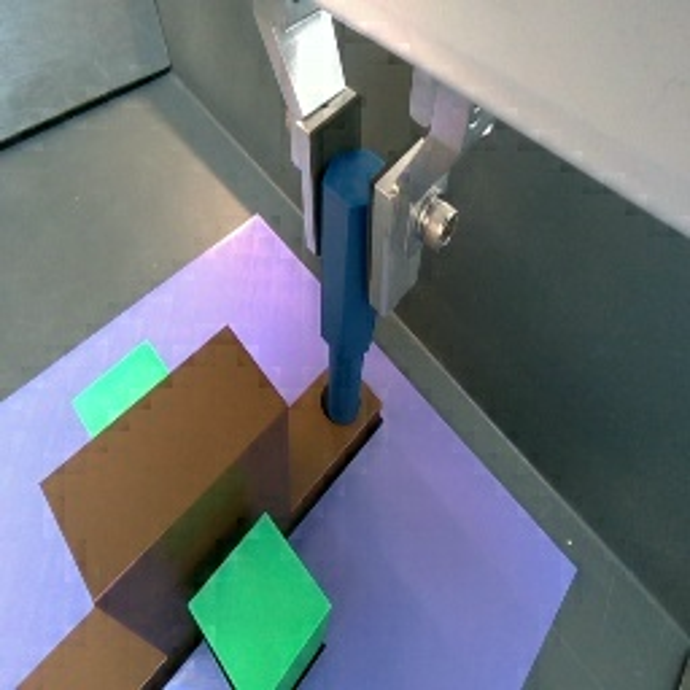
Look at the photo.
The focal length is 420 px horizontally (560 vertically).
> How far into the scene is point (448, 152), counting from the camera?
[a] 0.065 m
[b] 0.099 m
b
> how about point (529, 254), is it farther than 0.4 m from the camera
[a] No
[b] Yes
a
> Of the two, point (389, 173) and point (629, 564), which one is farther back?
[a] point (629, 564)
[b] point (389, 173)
a
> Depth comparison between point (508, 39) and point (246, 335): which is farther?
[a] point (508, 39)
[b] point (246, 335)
b
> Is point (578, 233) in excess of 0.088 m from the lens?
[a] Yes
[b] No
a
